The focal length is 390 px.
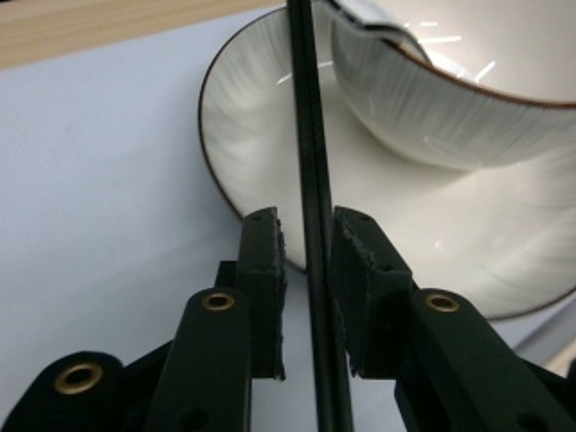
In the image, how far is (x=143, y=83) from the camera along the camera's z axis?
20.3 centimetres

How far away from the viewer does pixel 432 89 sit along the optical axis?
12.4 centimetres

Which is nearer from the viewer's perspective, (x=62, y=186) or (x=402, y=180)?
(x=62, y=186)

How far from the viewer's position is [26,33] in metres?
0.23

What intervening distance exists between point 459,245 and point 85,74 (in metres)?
0.20

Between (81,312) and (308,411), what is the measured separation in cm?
8.9

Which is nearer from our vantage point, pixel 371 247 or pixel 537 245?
pixel 371 247

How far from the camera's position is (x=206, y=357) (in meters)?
0.06

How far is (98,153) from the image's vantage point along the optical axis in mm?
176

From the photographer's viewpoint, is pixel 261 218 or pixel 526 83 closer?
pixel 261 218

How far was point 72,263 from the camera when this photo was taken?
148mm

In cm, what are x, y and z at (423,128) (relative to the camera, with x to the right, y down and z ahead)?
(4.8, -3.1, 13.9)

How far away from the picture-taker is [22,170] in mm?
166

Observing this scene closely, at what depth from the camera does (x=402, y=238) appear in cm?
16.9

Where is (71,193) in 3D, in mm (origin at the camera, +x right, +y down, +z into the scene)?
(-94, -10, 163)

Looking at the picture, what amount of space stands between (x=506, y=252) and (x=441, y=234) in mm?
27

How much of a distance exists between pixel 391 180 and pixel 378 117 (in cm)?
4.2
